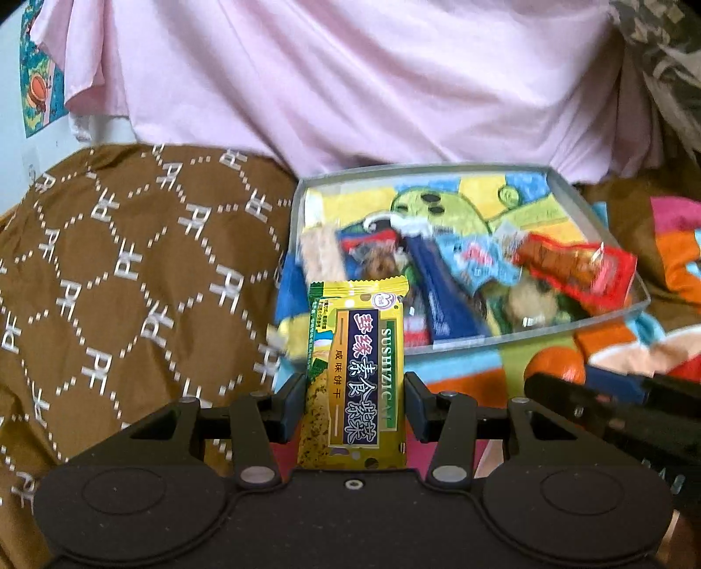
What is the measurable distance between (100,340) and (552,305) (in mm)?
396

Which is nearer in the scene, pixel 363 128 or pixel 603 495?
pixel 603 495

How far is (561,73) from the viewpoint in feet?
1.00

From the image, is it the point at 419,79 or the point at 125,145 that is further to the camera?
the point at 419,79

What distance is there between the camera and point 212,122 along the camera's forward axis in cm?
35.1

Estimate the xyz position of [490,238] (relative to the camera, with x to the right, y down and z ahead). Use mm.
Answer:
(147, -68, 328)

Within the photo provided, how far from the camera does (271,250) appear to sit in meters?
0.31

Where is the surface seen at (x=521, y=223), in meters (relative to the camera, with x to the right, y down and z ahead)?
(0.202, -0.094, 0.352)

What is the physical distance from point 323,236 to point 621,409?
28.2 cm

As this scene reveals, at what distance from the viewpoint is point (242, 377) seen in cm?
25.2

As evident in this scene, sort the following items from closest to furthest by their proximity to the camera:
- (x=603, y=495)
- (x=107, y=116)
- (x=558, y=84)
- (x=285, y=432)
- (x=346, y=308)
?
1. (x=603, y=495)
2. (x=285, y=432)
3. (x=346, y=308)
4. (x=558, y=84)
5. (x=107, y=116)

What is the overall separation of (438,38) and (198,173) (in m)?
0.34

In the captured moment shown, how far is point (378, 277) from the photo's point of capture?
11.66 inches

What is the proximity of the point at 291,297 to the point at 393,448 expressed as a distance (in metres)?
0.18

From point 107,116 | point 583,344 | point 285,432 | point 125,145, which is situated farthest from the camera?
point 107,116

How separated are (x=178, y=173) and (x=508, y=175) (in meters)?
0.41

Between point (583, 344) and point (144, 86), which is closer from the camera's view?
point (583, 344)

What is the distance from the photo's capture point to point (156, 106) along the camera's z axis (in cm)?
32.0

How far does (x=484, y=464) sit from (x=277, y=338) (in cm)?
18.3

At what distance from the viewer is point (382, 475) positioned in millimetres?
62

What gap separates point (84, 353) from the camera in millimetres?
205

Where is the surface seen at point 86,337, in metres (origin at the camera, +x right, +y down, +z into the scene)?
(-0.229, 0.031, 0.210)

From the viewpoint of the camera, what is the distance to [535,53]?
306mm
